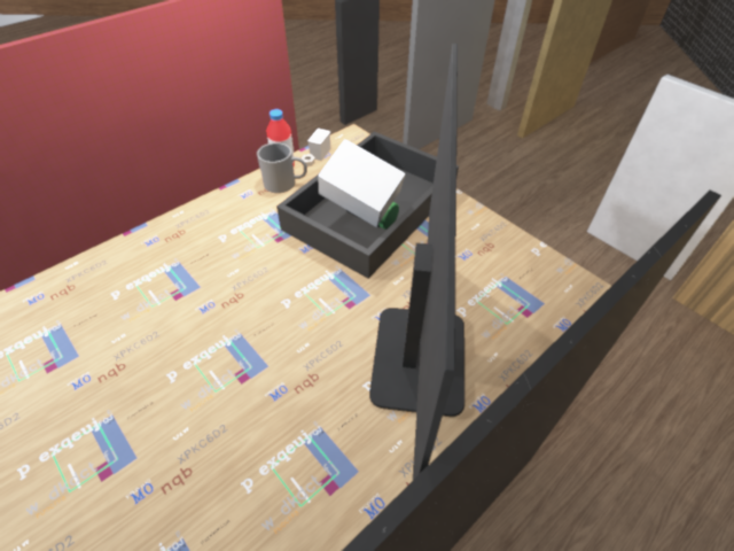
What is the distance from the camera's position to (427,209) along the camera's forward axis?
1.132 metres

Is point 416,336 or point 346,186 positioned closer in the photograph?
point 416,336

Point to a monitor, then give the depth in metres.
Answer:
[388, 355], 0.895 metres

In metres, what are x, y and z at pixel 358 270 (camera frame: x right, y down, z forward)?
(-0.019, -0.011, 1.034)

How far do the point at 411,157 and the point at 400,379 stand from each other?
2.047ft

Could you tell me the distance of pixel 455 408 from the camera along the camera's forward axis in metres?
0.825

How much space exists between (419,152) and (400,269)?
348 millimetres

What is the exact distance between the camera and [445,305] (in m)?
0.411

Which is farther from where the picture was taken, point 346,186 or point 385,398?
point 346,186

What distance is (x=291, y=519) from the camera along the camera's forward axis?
2.353ft

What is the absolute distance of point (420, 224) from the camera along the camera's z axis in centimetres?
114.0

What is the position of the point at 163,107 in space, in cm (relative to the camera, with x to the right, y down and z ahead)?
(-58.5, -48.3, 136.3)

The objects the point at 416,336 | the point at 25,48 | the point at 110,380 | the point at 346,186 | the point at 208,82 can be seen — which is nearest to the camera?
the point at 416,336

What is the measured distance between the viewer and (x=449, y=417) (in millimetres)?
825

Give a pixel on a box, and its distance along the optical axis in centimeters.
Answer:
(360, 183), 100.4 centimeters

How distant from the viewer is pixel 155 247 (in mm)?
1093

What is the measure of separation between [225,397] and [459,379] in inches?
16.61

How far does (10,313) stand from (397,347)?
0.788 meters

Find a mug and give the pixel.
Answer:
(279, 171)

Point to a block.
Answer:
(319,145)

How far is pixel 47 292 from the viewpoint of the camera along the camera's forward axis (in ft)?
3.297
